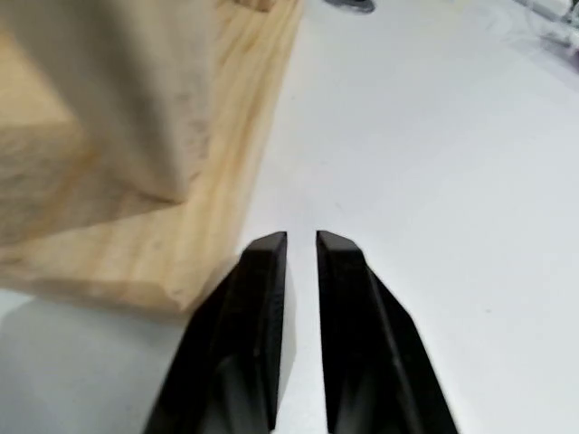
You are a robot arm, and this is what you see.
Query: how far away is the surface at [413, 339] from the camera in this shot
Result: 0.061 meters.
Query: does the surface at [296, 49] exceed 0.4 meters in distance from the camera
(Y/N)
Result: N.
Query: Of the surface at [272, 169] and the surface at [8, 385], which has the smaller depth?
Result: The surface at [8, 385].
